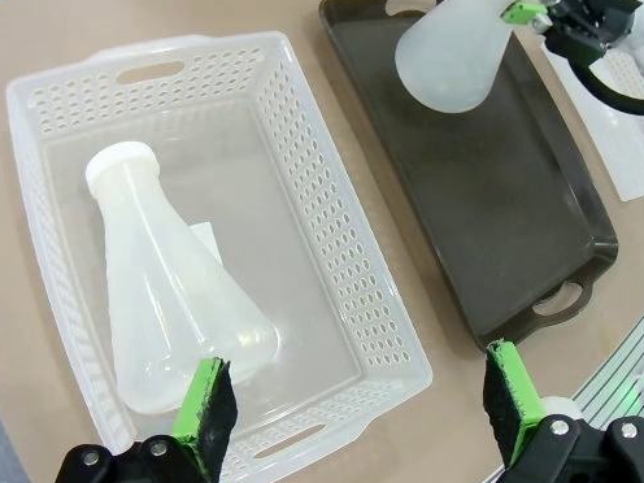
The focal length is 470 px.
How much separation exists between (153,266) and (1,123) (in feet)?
0.65

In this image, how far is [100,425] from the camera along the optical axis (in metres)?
0.22

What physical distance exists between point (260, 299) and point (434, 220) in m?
0.18

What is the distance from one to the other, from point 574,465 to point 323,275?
298 millimetres

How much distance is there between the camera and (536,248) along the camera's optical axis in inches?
19.01

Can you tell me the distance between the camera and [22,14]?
0.34m

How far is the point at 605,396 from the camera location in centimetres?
65.9

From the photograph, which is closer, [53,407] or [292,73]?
[53,407]

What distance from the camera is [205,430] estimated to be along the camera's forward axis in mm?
109

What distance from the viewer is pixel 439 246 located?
43.4cm

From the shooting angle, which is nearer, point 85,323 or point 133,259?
point 133,259

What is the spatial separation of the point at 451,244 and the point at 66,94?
1.163 ft

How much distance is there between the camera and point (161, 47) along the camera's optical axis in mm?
297

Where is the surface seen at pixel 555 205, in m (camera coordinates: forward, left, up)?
(0.513, -0.278, 0.042)

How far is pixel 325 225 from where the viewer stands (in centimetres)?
36.1

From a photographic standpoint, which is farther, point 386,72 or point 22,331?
point 386,72

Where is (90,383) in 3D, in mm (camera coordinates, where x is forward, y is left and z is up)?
(230, 128, -79)
